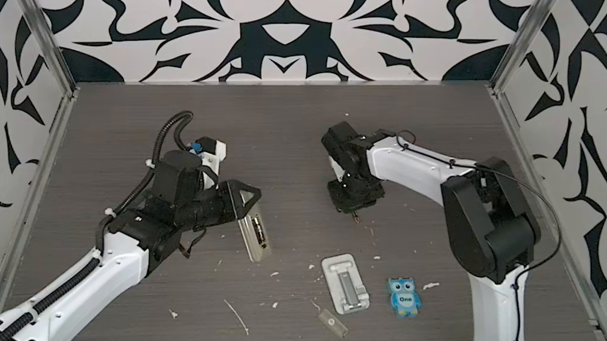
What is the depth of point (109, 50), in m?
1.181
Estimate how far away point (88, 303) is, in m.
0.500
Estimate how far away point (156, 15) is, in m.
1.113
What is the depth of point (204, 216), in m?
0.701
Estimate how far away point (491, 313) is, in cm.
60.1
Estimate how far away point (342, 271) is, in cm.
87.9
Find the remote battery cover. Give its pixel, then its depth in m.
(327, 317), 0.844 m
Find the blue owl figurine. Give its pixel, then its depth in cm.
(404, 298), 85.2 cm
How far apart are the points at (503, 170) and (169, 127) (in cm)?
43.6
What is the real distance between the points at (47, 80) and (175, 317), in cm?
71.9
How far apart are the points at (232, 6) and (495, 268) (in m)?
0.807
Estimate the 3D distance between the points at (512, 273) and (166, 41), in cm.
92.2
